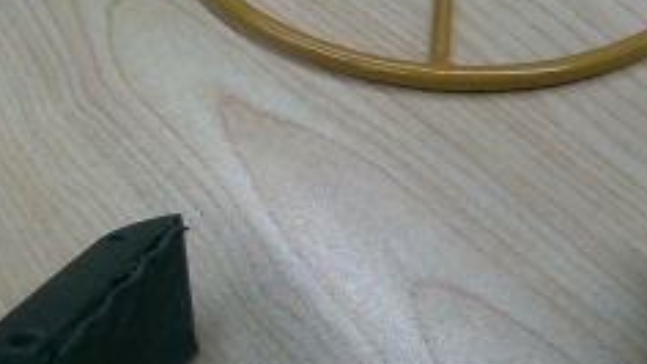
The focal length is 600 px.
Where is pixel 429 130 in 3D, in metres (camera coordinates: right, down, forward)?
(0.021, -0.010, 0.119)

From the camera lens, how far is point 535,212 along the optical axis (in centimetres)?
10.7

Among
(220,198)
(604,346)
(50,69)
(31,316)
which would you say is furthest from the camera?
(50,69)

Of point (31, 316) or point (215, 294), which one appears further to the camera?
point (215, 294)

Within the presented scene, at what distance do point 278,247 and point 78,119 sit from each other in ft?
0.171

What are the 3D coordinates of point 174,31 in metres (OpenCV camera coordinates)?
(-0.033, -0.033, 0.139)

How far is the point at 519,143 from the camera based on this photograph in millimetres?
115

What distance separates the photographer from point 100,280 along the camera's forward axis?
0.070 meters

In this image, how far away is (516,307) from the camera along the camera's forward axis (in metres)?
0.098

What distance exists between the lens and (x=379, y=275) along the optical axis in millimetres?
104

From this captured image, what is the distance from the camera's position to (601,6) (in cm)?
13.2

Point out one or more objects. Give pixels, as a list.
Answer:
- ring (453, 75)

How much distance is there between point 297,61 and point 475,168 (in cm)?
4.6

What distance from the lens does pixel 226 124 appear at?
0.406 ft

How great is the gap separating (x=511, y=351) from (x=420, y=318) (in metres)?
0.016

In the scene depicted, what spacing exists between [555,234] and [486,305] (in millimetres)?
19

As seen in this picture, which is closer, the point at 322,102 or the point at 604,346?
the point at 604,346

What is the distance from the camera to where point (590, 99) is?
0.119m
